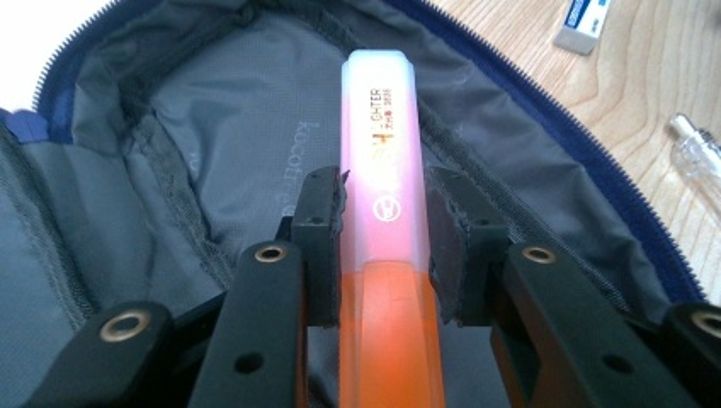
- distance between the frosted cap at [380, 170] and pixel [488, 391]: 78 mm
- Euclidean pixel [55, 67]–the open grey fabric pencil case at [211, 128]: 53 mm
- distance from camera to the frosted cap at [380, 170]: 105 mm
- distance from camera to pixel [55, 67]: 125 mm
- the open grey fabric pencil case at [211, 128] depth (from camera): 150 mm
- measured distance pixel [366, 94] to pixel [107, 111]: 100 mm
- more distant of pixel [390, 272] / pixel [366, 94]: pixel [366, 94]
